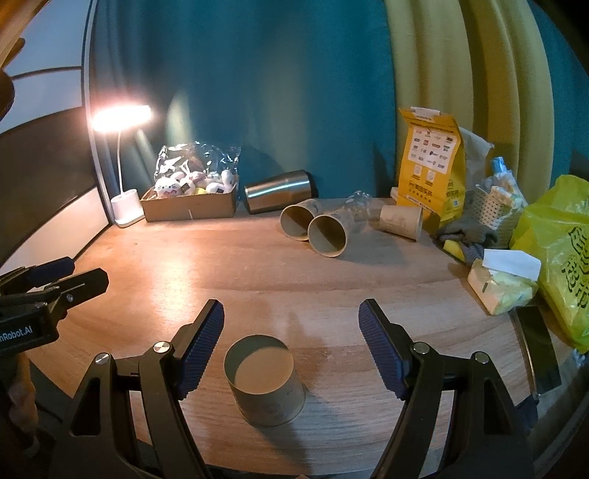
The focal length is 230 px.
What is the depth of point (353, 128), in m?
0.523
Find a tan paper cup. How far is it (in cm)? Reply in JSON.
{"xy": [265, 380], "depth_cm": 14.0}
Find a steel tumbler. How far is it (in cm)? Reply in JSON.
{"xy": [280, 191], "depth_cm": 52.3}
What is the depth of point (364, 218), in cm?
44.9
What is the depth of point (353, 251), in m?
0.403
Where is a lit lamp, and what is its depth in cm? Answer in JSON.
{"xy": [123, 118], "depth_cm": 38.6}
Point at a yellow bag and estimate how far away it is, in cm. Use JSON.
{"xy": [429, 163], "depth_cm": 39.5}
